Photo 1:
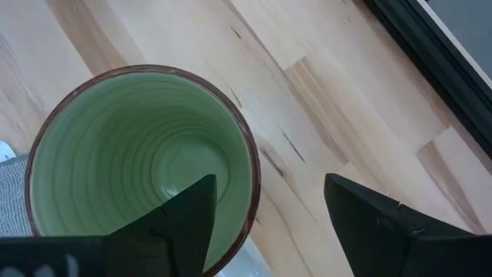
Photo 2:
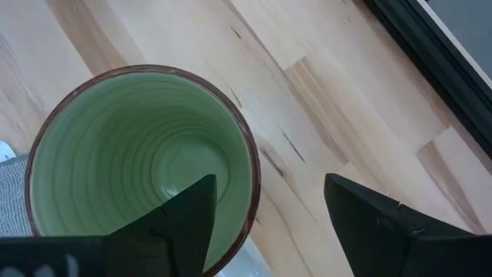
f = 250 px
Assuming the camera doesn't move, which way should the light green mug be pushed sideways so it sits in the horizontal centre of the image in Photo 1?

right

